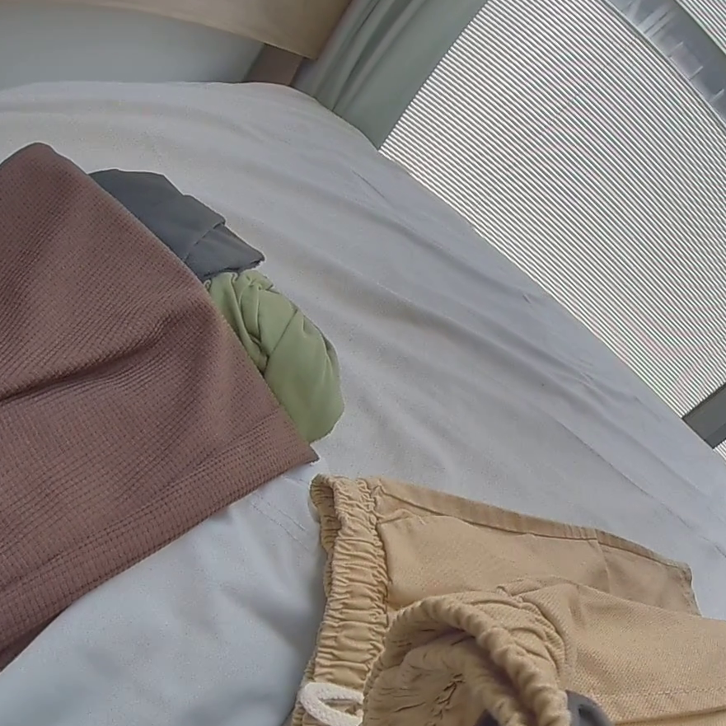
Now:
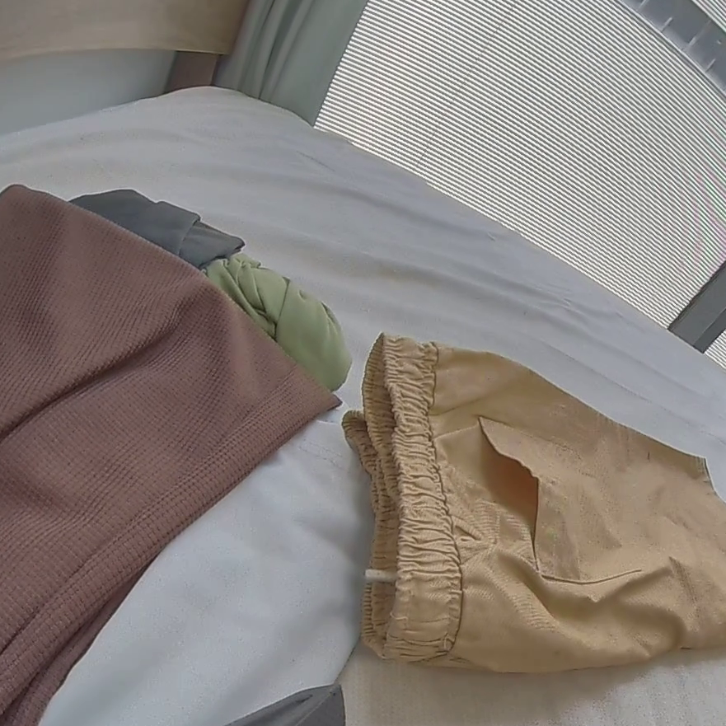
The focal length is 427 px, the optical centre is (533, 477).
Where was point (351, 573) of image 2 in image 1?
[288, 663]
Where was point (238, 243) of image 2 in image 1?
[256, 257]
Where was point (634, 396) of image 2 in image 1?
[637, 489]
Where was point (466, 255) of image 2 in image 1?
[495, 313]
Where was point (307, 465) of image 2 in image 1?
[258, 529]
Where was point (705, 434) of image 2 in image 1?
[701, 538]
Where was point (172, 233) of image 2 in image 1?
[187, 233]
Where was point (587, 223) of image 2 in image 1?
[622, 301]
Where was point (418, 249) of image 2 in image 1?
[448, 297]
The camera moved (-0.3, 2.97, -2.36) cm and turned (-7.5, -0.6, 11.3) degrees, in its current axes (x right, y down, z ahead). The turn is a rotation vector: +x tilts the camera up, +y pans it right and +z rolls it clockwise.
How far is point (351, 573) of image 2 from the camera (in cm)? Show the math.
Match in image 1: (288, 663)
Lens distortion: too large to triangulate
Depth ~ 19.2 cm
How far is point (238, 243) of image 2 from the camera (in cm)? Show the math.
Match in image 1: (256, 257)
Lens distortion: too large to triangulate
Depth ~ 25.3 cm
